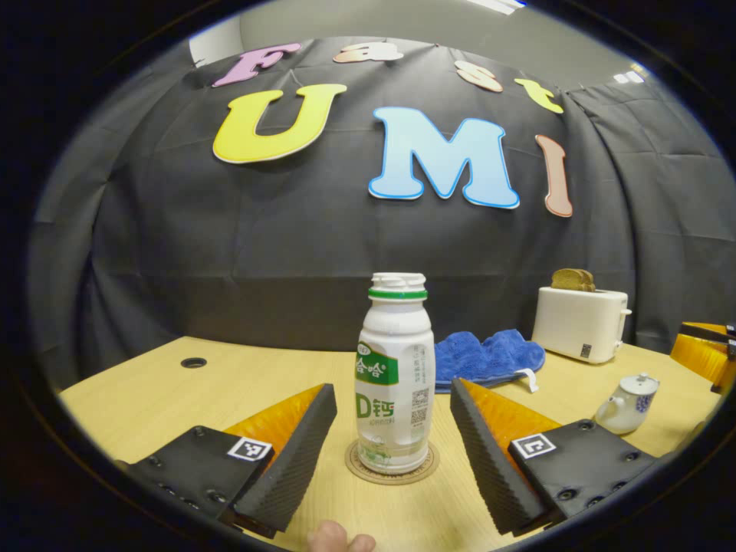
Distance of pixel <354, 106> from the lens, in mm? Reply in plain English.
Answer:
It's about 492mm away.
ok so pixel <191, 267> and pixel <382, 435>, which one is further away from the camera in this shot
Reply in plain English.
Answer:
Pixel <191, 267> is further.
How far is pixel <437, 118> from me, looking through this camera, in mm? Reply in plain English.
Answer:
The camera is 506mm from pixel <437, 118>.
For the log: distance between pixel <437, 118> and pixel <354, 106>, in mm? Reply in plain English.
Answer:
I get 221mm.
